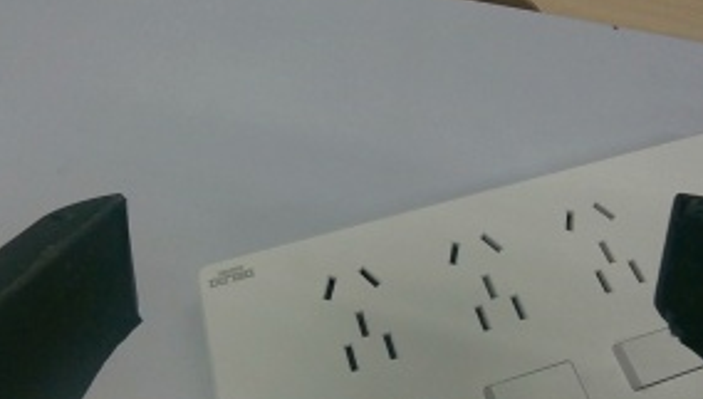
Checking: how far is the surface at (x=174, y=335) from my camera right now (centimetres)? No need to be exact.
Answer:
20 centimetres
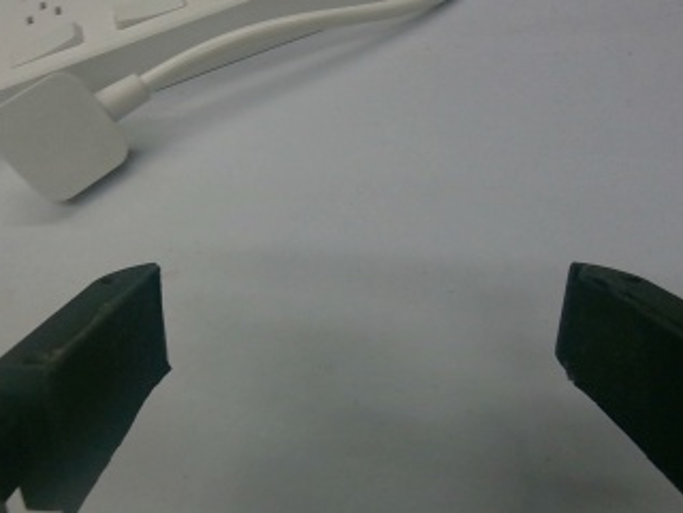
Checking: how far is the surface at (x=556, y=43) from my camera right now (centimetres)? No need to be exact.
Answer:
19 centimetres
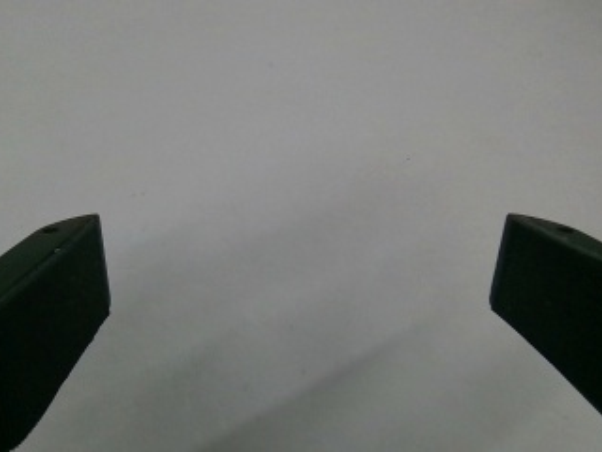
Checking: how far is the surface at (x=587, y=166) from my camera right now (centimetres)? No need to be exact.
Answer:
18 centimetres
